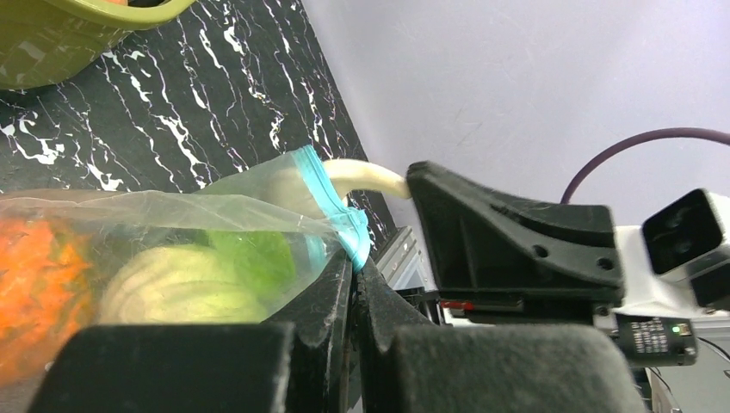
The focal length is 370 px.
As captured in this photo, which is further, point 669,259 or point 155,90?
point 155,90

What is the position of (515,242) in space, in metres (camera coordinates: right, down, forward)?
(0.082, 0.017, 0.194)

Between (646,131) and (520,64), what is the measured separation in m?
0.23

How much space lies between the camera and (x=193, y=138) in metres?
0.43

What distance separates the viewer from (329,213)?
0.504 feet

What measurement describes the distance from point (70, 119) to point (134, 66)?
0.10 metres

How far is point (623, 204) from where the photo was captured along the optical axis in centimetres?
64.9

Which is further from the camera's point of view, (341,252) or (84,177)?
(84,177)

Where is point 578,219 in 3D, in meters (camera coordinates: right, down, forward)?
(0.126, 0.006, 0.212)

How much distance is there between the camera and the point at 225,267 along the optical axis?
6.76 inches

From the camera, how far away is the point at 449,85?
2.278ft

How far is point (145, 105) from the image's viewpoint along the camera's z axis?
0.39 meters

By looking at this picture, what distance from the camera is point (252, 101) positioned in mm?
532

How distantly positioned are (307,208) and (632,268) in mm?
188

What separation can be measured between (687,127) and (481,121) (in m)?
0.31

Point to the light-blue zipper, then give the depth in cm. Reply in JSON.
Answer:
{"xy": [331, 201], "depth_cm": 15.7}

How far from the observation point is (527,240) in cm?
19.7

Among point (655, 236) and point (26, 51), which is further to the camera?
point (26, 51)
